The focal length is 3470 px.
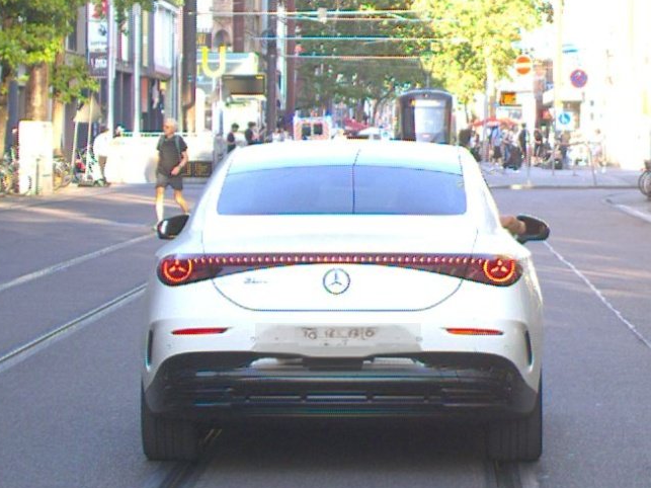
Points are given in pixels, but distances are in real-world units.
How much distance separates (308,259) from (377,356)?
51 cm

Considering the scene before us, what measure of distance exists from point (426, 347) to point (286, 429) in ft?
2.37

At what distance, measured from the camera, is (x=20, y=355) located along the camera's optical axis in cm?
2343

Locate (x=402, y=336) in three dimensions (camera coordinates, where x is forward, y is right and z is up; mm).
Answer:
(14592, 322, -386)

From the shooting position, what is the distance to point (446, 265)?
48.0ft

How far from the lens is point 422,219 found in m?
14.9

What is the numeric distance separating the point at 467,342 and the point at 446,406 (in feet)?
1.19

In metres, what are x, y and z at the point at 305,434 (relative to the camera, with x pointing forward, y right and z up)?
(14.75, -0.08, -0.80)

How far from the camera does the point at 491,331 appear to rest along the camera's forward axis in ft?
47.9

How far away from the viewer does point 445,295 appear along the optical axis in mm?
14613

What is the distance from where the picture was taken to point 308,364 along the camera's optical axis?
14662 millimetres

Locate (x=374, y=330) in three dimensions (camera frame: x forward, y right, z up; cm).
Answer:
(1459, 20, -36)

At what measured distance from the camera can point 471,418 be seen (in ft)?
48.1

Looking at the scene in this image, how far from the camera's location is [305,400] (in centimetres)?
1464

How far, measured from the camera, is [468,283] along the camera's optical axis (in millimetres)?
14672

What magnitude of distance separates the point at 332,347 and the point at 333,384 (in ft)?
0.52
